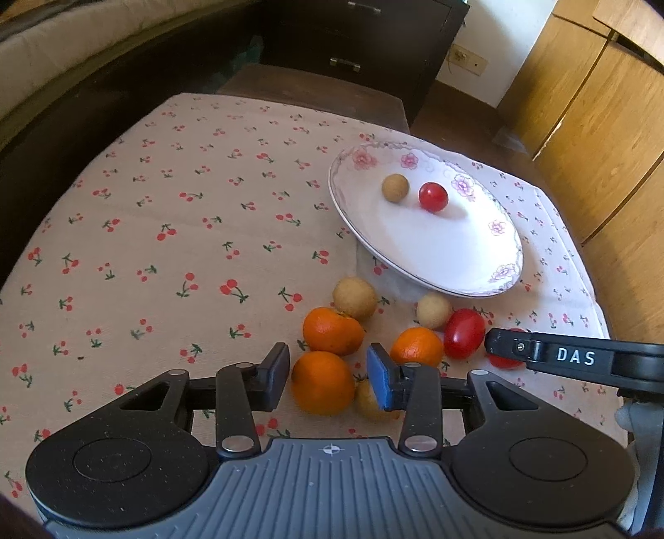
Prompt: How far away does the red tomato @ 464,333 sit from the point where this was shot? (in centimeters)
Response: Approx. 19.4 centimeters.

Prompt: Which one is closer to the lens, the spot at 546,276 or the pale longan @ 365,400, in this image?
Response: The pale longan @ 365,400.

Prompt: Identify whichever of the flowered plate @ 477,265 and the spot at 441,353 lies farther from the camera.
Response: The flowered plate @ 477,265.

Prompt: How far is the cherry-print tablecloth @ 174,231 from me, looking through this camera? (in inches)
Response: Approx. 7.9 inches.

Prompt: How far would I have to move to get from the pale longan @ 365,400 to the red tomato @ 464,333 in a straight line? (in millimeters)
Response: Approx. 84 millimeters.

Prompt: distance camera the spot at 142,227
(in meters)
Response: Approx. 0.194 meters.

